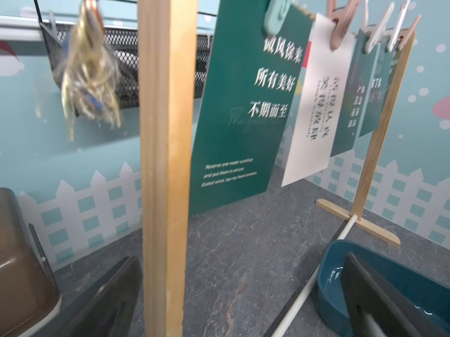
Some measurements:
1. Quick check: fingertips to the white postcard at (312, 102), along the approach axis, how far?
Something like 15.6 centimetres.
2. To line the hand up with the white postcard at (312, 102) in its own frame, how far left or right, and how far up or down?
It's 7.5 centimetres right and 2.5 centimetres up in the gripper's frame.
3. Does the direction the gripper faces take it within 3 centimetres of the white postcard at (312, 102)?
No
